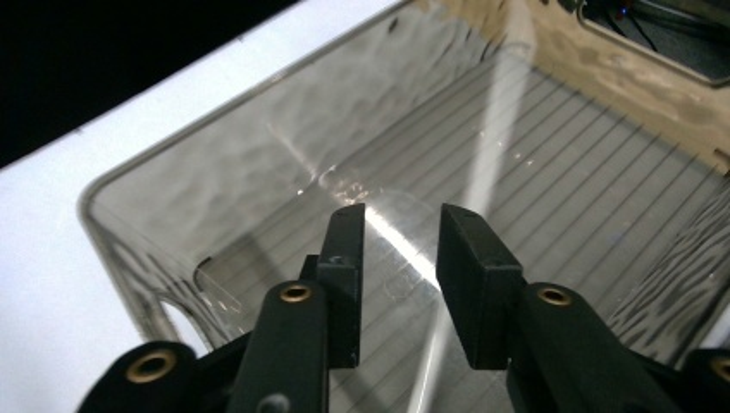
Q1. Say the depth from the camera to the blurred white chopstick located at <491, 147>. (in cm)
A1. 21.2 cm

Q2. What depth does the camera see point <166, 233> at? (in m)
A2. 0.157 m

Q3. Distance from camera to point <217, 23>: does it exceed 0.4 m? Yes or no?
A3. no

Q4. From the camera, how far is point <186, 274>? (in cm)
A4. 17.8 cm

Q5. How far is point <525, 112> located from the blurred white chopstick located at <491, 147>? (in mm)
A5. 35 mm

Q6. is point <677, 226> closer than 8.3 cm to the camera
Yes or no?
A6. no

